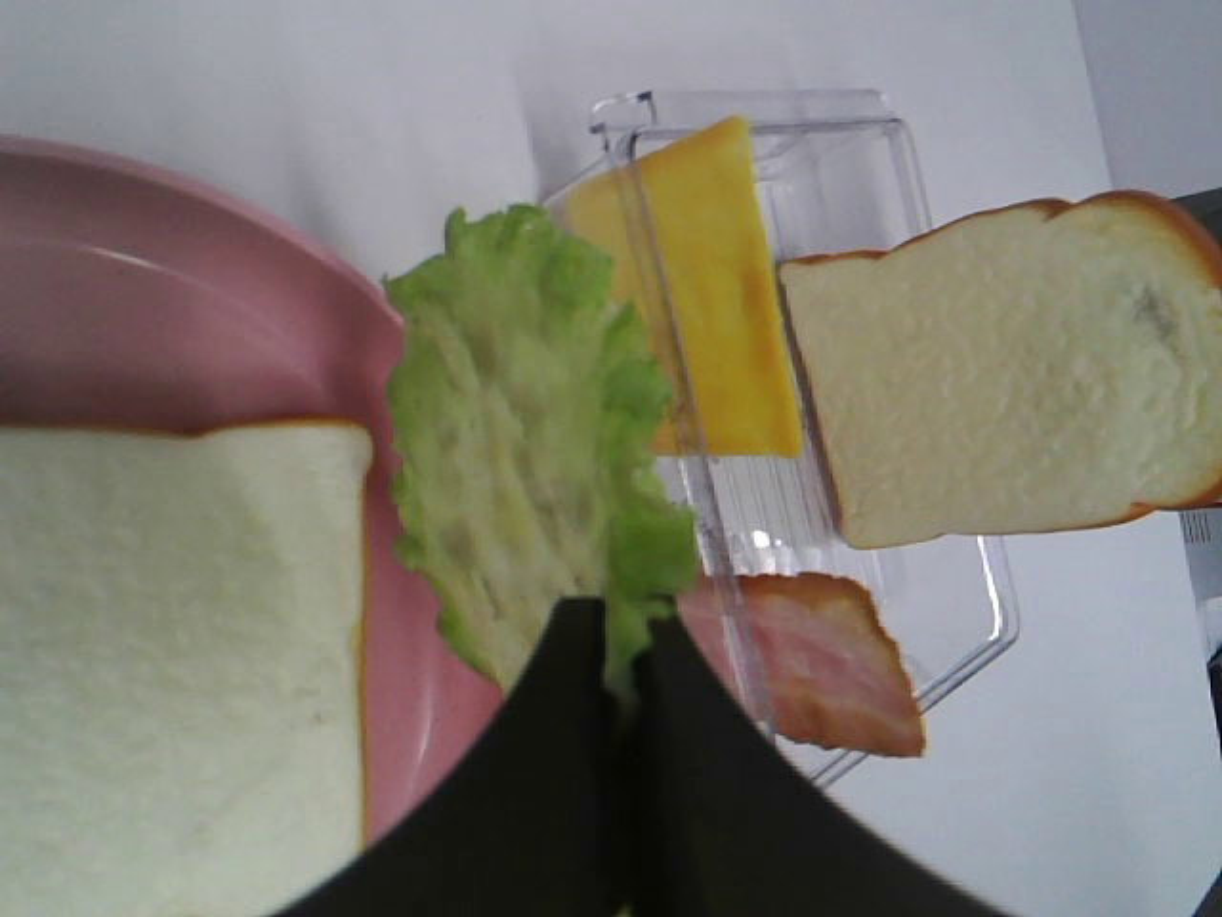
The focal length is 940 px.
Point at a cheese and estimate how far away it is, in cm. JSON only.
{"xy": [697, 182], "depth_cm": 22.7}
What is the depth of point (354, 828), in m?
0.204
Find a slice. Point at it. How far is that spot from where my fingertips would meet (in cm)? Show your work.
Where the fingertips would meet: pixel (607, 664), depth ≈ 12.1 cm
Slice: pixel (1016, 367), depth ≈ 29.1 cm
Ahead = object depth − fingertip depth = 29.1 − 12.1 = 17.0 cm
Right of the fingertips ≈ 12.6 cm
Down from the fingertips ≈ -4.7 cm
Straight-line distance = √(ahead² + right² + down²) = √(17.0² + 12.6² + (-4.7)²) = 21.7 cm
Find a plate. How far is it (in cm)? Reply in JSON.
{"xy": [163, 306], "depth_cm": 20.4}
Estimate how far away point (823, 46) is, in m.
0.386
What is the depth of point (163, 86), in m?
0.221
